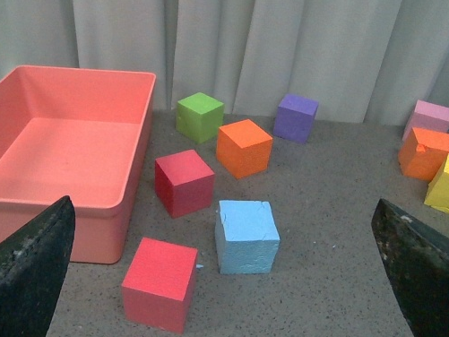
- Tell the distance of the fingers tips to the block at (158, 285). Reply in plain English.
- About 25.7 centimeters straight-line.
